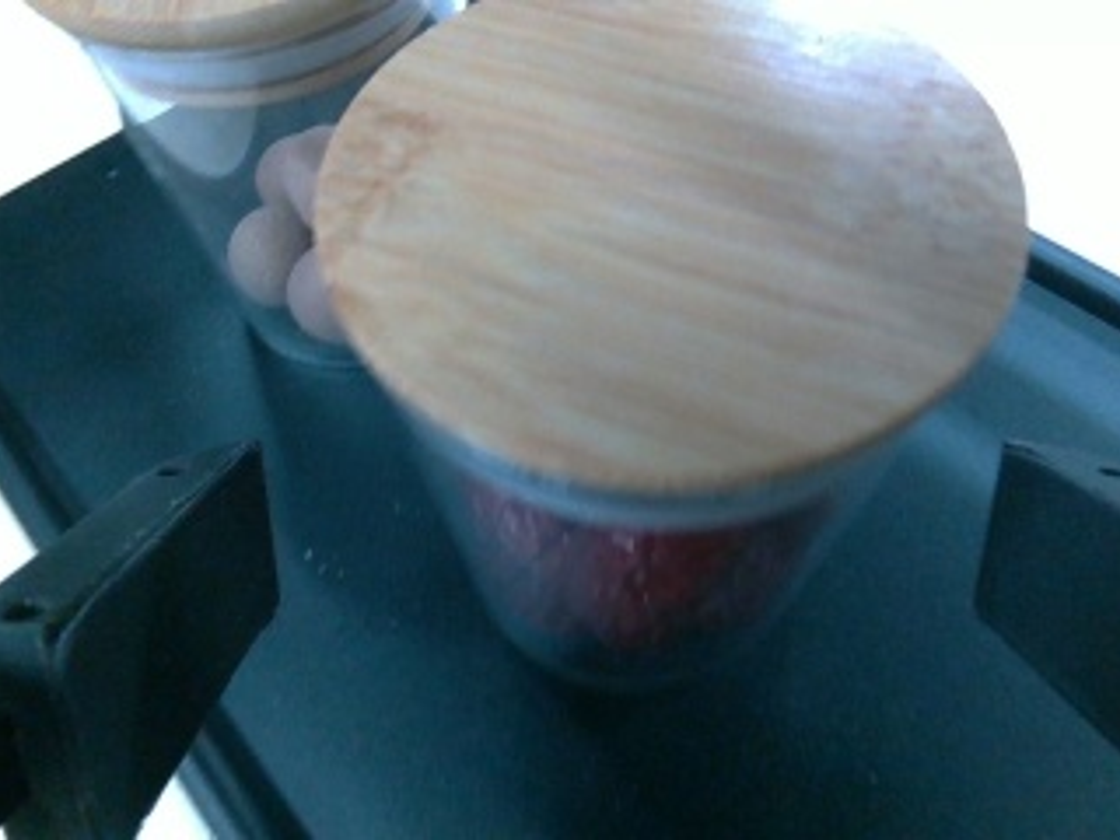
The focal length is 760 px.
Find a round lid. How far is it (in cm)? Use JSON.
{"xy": [673, 232], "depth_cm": 7.0}
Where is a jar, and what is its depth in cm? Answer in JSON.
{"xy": [232, 75], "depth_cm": 10.5}
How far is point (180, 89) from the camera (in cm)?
10.8
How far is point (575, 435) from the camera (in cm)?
6.0
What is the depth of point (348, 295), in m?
0.069
